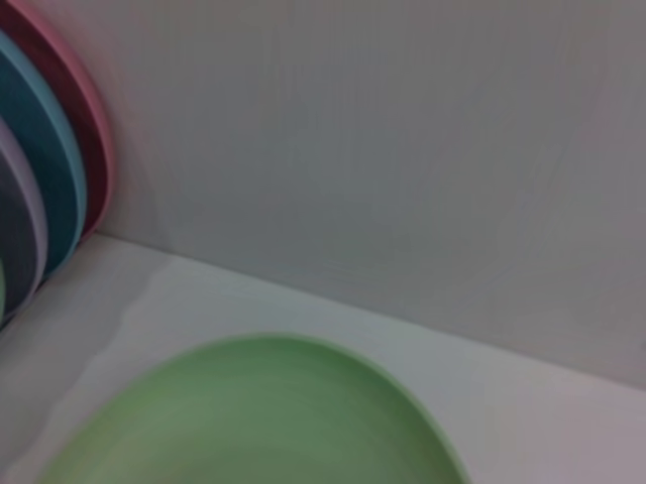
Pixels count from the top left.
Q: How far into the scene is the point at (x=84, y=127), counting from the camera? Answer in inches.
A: approx. 14.2 in
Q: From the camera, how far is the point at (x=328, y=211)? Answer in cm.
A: approx. 36.2 cm
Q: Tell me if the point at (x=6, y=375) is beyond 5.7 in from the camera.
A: yes
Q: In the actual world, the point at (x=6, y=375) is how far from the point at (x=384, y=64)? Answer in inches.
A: approx. 10.8 in
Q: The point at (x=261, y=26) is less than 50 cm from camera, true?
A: yes
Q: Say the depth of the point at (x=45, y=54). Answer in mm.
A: approx. 338 mm
